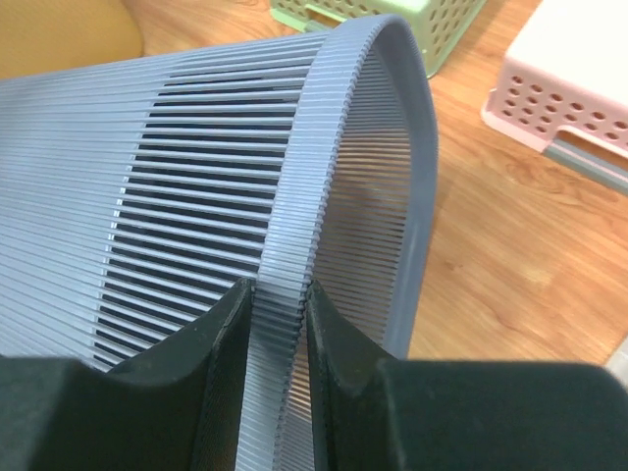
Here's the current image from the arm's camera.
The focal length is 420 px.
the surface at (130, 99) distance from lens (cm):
20.0
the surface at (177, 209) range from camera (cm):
17.2
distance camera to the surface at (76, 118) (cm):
21.3
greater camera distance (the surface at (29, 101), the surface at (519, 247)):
surface at (519, 247)
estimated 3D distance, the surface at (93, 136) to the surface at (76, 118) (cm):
2.4
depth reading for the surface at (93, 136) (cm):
20.1
